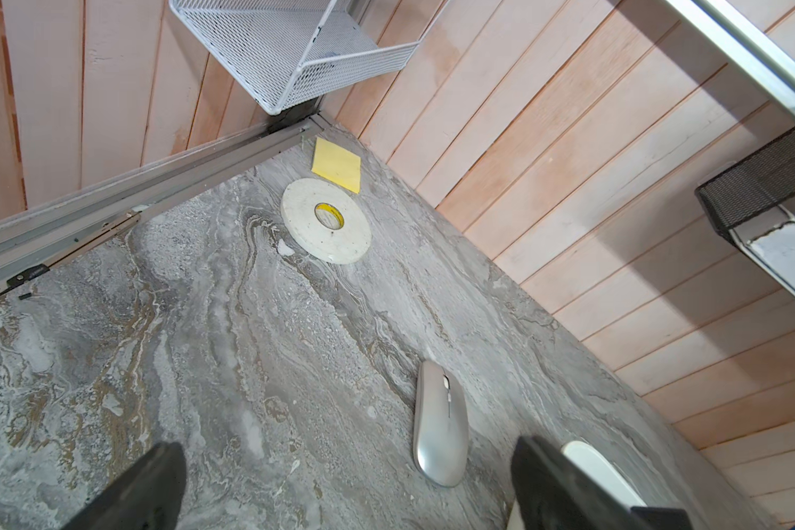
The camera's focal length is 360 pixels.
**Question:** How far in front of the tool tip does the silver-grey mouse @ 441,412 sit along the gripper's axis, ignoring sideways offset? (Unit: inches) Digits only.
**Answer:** 6.7

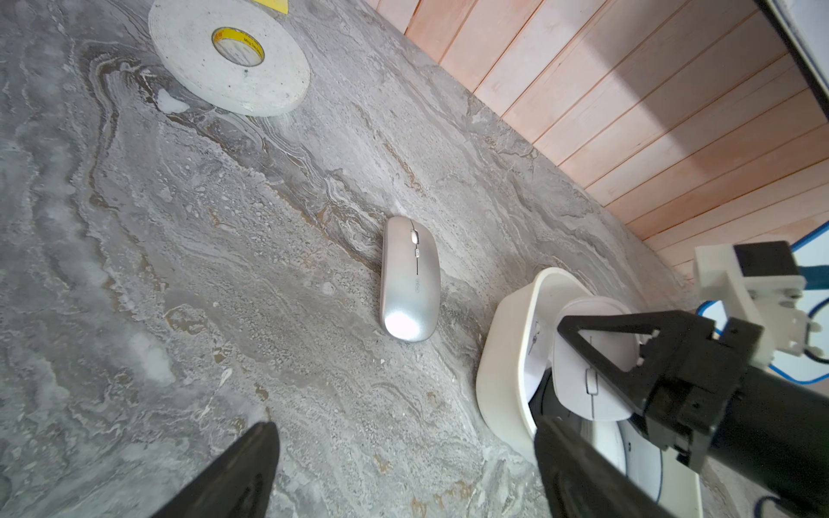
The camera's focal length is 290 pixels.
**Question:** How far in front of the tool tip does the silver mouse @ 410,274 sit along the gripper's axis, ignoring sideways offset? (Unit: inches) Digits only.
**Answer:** 6.0

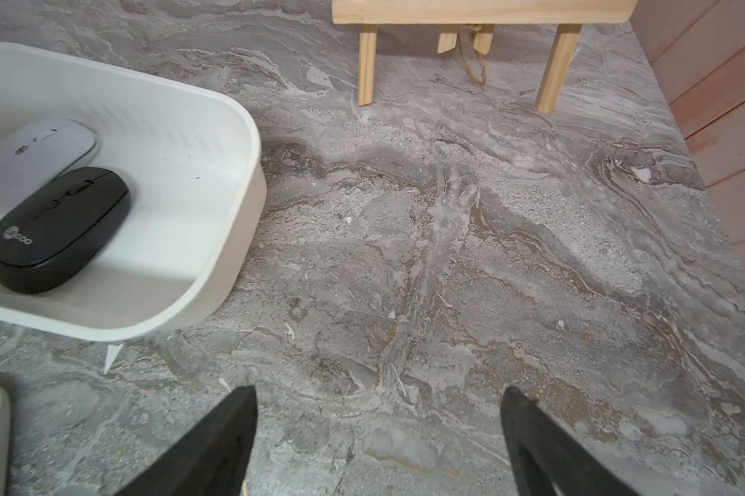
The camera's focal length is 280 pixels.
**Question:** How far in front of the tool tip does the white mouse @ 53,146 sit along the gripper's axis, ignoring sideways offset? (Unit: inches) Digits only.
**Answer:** 6.8

